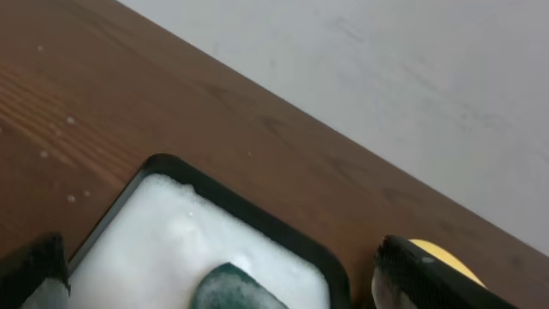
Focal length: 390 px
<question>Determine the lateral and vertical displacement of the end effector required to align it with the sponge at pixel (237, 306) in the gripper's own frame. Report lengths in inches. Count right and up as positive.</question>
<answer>(0.4, -5.7)</answer>
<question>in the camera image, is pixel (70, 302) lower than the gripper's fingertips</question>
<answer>yes</answer>
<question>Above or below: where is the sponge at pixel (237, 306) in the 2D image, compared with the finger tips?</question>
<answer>below</answer>
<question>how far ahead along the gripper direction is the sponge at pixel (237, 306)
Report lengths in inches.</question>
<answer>3.9</answer>
